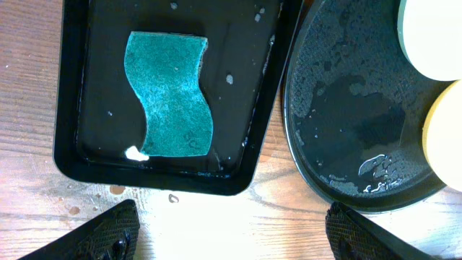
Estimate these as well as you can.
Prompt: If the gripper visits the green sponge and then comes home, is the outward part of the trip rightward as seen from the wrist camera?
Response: no

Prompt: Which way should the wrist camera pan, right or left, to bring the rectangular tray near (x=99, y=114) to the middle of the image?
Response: left

